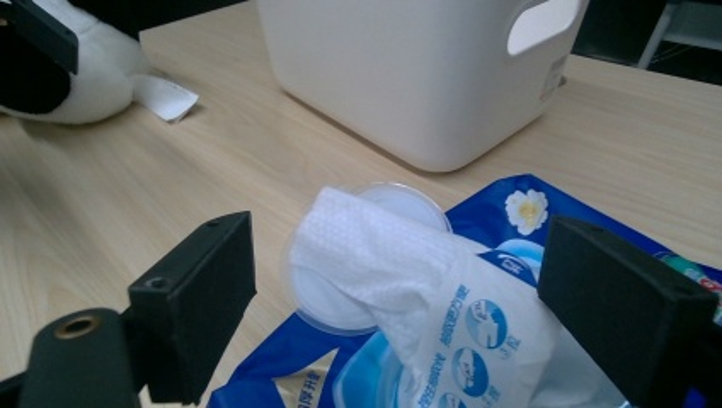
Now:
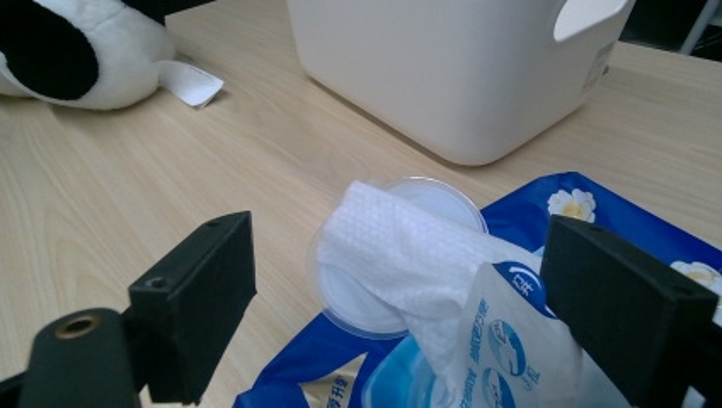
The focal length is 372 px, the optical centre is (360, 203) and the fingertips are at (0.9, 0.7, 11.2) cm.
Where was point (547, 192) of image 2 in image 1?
[505, 194]
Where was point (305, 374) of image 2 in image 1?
[278, 370]
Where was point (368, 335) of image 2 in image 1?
[339, 332]
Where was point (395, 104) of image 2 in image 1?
[365, 115]
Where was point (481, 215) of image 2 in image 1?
[445, 216]
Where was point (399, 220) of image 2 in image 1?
[366, 221]
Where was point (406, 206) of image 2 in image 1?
[373, 209]
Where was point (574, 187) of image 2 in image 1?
[529, 188]
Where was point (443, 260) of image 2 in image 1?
[407, 256]
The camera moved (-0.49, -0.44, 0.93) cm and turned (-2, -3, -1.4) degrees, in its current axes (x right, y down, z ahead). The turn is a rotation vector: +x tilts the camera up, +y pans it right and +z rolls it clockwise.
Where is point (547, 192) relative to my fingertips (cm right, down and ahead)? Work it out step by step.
Same point in image 1: (505, 194)
Lens distortion: small, but the point shifts too little to triangulate reliably
Depth: about 17.3 cm
Right of the camera = (x - centre x) * depth / focal length = (547 - 360) * 17.3 / 372 = 8.7 cm
Down from the camera = (y - centre y) * depth / focal length = (192 - 203) * 17.3 / 372 = -0.5 cm
From the fingertips = (right, down, depth) - fingertips = (8.7, -0.5, 17.3) - (0.9, 0.7, 11.2) = (7.8, -1.2, 6.1) cm
Between the fingers? no
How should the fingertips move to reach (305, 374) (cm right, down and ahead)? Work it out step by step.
Same point in image 1: (278, 370)
Lens distortion: small
With the camera's turn undone = (278, 370) rotated by (2, 3, 1.4) degrees = (295, 351)
Parallax in y = 351 - 374 = -23 px
Pixels from centre = 351 - 203 = 148 px
Depth = (focal length * move down - pixels from centre * move ahead) / parallax = (372 * (-0.44) - 148 * 0.93) / (-23) = (-163.68 - 137.64) / (-23) = -301.32 / (-23) = 13.1 cm
Right of the camera = (x - centre x) * depth / focal length = (305 - 360) * 13.1 / 372 = -1.9 cm
Down from the camera = (y - centre y) * depth / focal length = (374 - 203) * 13.1 / 372 = 6.0 cm
From the fingertips = (right, down, depth) - fingertips = (-1.9, 6.0, 13.1) - (0.9, 0.7, 11.2) = (-2.8, 5.3, 1.9) cm
Between the fingers? no
